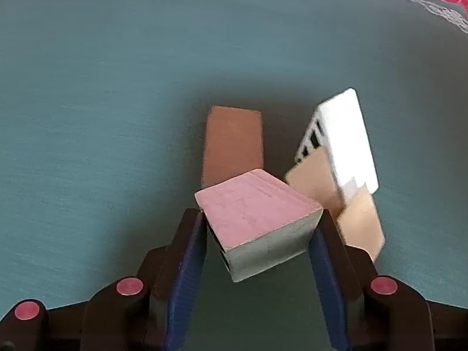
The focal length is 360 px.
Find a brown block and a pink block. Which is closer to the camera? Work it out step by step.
Brown block: at (232, 140), depth ≈ 17.6 cm
Pink block: at (253, 211), depth ≈ 11.4 cm
Comparison: 11.4 < 17.6
Answer: pink block
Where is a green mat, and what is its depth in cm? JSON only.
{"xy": [27, 123], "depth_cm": 16.8}
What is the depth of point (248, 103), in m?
0.220
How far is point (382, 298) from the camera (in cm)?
7.1
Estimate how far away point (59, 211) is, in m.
0.140
